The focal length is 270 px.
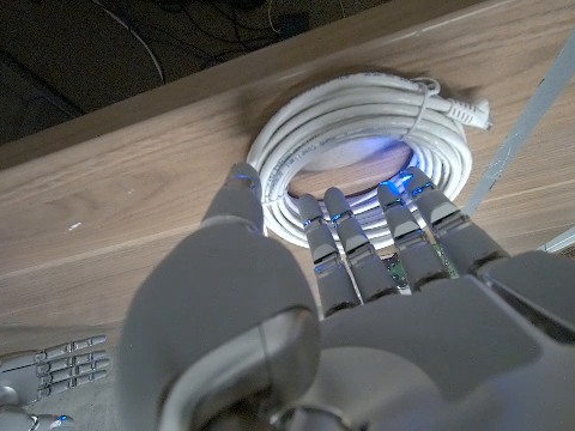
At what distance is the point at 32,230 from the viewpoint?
9.84 inches

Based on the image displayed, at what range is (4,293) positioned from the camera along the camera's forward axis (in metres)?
0.385

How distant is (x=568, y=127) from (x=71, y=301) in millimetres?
631

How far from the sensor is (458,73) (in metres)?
0.141

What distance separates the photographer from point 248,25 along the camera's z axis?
3.152ft

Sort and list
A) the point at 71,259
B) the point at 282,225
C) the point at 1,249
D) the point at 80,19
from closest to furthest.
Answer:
the point at 282,225
the point at 1,249
the point at 71,259
the point at 80,19

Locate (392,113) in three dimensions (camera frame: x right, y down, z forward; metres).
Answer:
(0.055, -0.048, 0.134)

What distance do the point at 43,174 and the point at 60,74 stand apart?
1.174 meters

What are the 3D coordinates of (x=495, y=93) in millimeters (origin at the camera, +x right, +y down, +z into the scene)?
(129, -69, 154)

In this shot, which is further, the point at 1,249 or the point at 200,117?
the point at 1,249

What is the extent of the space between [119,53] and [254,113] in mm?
1121

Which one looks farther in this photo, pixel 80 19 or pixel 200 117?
pixel 80 19

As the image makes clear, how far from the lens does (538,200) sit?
292 millimetres

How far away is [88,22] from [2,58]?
30.4 centimetres

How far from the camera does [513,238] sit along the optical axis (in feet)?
1.380

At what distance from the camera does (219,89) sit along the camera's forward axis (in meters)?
0.149

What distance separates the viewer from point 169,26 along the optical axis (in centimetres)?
95.8

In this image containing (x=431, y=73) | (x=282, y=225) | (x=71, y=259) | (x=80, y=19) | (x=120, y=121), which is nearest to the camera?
(x=431, y=73)

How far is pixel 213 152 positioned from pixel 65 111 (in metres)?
1.317

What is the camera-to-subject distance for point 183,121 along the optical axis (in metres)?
0.160

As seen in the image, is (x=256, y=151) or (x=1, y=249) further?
(x=1, y=249)

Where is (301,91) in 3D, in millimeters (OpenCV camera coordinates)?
(8, -61, 146)

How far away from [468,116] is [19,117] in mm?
1389
